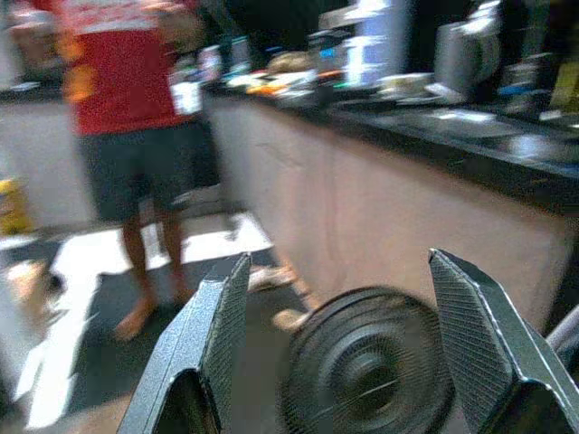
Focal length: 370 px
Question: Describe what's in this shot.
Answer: A blurry view past two gripper fingers of a kitchen-like room, with a round black fan on the floor, a cluttered dark countertop and a barefoot person in a red shirt and dark shorts.

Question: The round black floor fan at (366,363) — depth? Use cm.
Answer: 58.6

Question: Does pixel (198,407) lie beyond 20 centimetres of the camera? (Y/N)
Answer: N.

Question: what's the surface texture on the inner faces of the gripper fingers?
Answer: They have a fine, mesh-like textured pattern.

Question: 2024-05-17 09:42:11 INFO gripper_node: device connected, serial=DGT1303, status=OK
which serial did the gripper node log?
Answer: DGT1303

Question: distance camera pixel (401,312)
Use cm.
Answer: 60.9

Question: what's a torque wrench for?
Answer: It tightens a nut or bolt to a specific torque.

